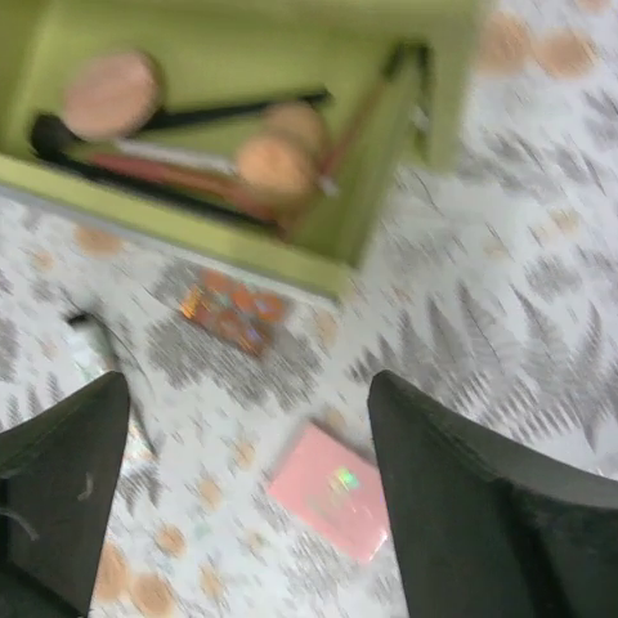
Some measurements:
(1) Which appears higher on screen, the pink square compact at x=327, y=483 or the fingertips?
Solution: the fingertips
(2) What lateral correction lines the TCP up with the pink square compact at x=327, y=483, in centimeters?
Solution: 4.6 centimeters right
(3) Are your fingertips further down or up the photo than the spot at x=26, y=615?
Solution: up
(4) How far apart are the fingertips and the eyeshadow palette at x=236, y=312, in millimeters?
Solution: 217 millimeters
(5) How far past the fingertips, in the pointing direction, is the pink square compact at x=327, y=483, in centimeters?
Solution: 5.3 centimeters
